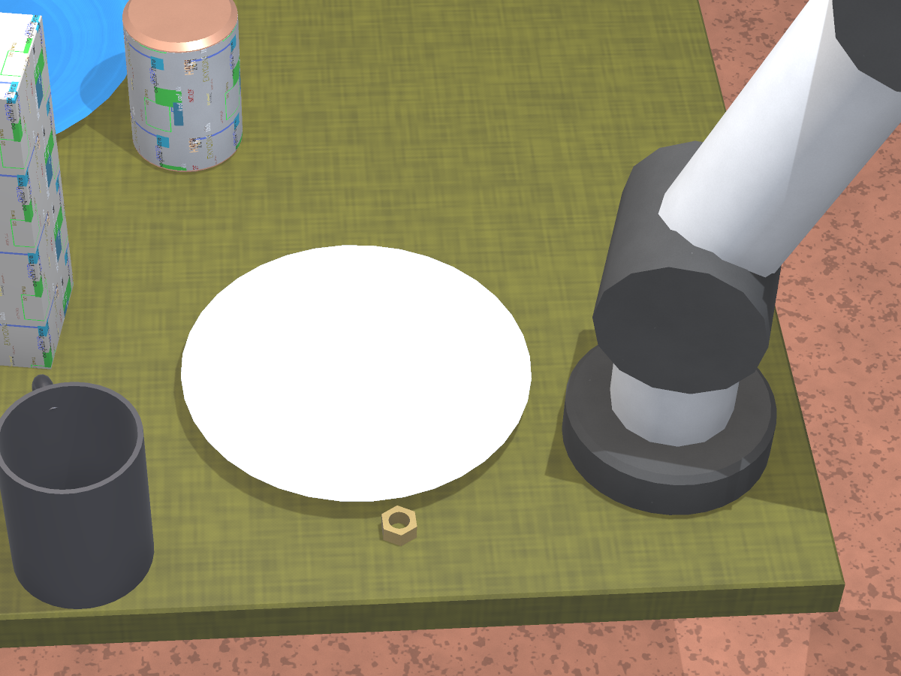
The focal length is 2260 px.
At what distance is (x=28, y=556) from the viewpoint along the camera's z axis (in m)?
1.233

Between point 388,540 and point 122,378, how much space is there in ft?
0.671

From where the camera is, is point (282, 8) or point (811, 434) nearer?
point (282, 8)

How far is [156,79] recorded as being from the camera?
1.447m

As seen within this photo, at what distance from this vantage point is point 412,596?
1269 millimetres

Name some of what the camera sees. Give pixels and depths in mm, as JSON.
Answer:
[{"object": "can", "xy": [183, 81], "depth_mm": 1445}, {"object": "nut", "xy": [399, 517], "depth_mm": 1302}]

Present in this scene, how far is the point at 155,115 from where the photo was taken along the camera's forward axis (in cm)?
147.0

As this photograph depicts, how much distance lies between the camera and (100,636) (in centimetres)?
126.8

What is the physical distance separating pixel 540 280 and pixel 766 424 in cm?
19.9

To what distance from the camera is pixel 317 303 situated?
1.417 m

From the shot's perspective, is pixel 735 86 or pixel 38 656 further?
pixel 735 86

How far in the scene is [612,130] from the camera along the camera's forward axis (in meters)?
1.552

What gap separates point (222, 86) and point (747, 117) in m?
0.437

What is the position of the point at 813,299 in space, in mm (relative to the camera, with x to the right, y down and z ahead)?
(372, -40, 2312)

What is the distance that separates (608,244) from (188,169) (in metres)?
0.283

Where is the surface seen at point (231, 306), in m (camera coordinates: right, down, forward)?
(-0.136, -0.020, 1.402)

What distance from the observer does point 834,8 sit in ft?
3.438

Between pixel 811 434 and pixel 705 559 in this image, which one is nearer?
pixel 705 559
